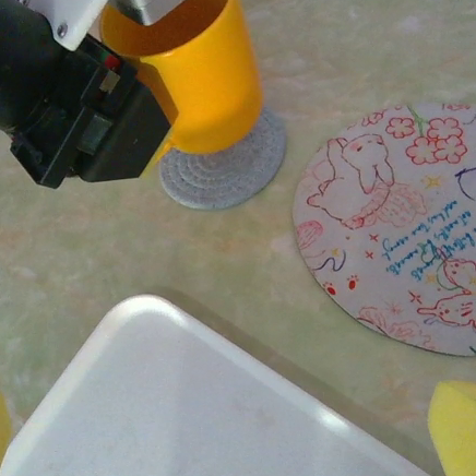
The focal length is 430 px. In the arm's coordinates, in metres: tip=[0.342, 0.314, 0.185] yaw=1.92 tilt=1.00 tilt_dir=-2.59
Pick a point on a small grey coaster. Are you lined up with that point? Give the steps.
Small grey coaster: at (229, 173)
Going straight down, the gripper lands at: (312, 453)
Offset right in the picture ≈ -0.035 m
Offset up in the picture ≈ 0.196 m
Picture right, in the arm's axes = (cos(yaw), sin(yaw)) = (cos(1.92), sin(1.92)) = (-0.342, 0.940)
Picture up, in the arm's axes = (-sin(yaw), cos(yaw)) = (-0.940, -0.342)
Move = offset right × picture right + offset up × picture up = -0.035 × (-0.342, 0.940) + 0.196 × (-0.940, -0.342) = (-0.172, -0.100) m
New position = tip + move = (0.342, 0.314) + (-0.172, -0.100) = (0.170, 0.214) m
Distance to move = √((-0.172)² + (-0.100)²) = 0.199 m
Lined up (within 0.02 m)? 0.199 ≥ 0.02, so no
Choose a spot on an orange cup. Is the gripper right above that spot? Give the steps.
Orange cup: at (205, 86)
Going straight down, the gripper lands at: (312, 453)
Offset right in the picture ≈ -0.022 m
Offset up in the picture ≈ 0.180 m
Picture right, in the arm's axes = (cos(yaw), sin(yaw)) = (cos(1.92), sin(1.92)) = (-0.342, 0.940)
Picture up, in the arm's axes = (-sin(yaw), cos(yaw)) = (-0.940, -0.342)
Move = offset right × picture right + offset up × picture up = -0.022 × (-0.342, 0.940) + 0.180 × (-0.940, -0.342) = (-0.162, -0.082) m
New position = tip + move = (0.342, 0.314) + (-0.162, -0.082) = (0.180, 0.232) m
Distance to move = √((-0.162)² + (-0.082)²) = 0.182 m
Lined up (within 0.02 m)? 0.182 ≥ 0.02, so no
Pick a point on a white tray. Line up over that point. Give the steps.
White tray: at (187, 425)
Going straight down, the gripper lands at: (312, 453)
Offset right in the picture ≈ -0.073 m
Offset up in the picture ≈ 0.019 m
Picture right, in the arm's axes = (cos(yaw), sin(yaw)) = (cos(1.92), sin(1.92)) = (-0.342, 0.940)
Picture up, in the arm's axes = (-sin(yaw), cos(yaw)) = (-0.940, -0.342)
Move = offset right × picture right + offset up × picture up = -0.073 × (-0.342, 0.940) + 0.019 × (-0.940, -0.342) = (0.007, -0.075) m
New position = tip + move = (0.342, 0.314) + (0.007, -0.075) = (0.349, 0.239) m
Distance to move = √(0.007² + (-0.075)²) = 0.075 m
Lined up to begin with (within 0.02 m)? 0.075 ≥ 0.02, so no
